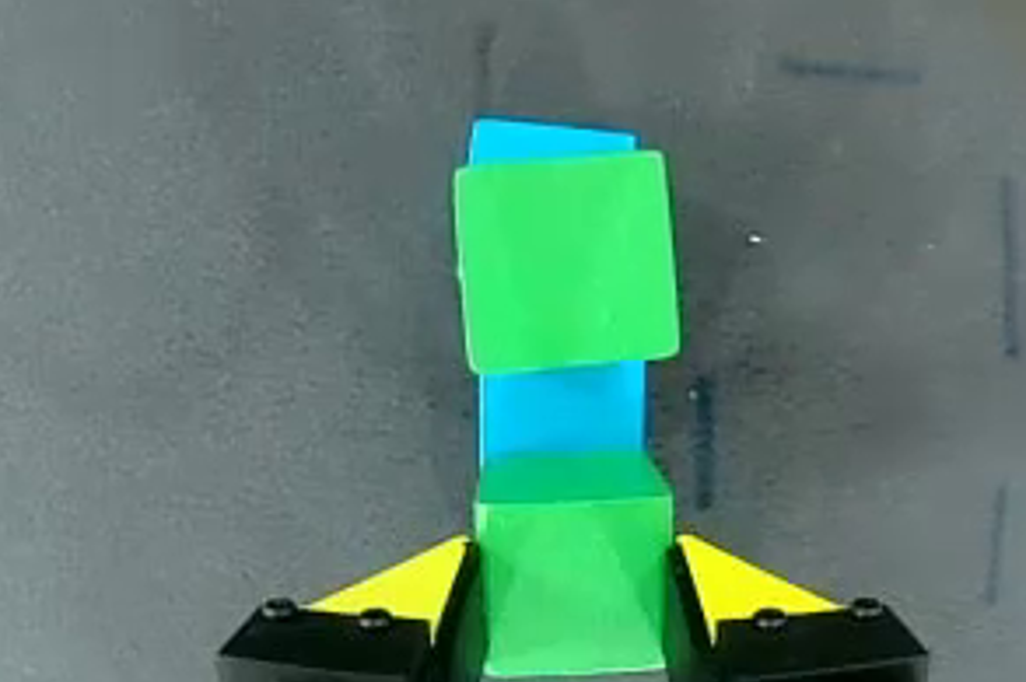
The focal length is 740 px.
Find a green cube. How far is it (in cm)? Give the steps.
Position in the image: (558, 236)
Endpoints: (459, 272), (672, 252)
Size in the image = sqrt((672 - 459)^2 + (272 - 252)^2) = 214 px
True size: about 3.0 cm
Depth = focal length * true size / size in the image = 740 * 3.0 / 214 = 10.4 cm
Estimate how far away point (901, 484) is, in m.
0.167
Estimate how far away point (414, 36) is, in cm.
15.8
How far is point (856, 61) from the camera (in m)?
0.165
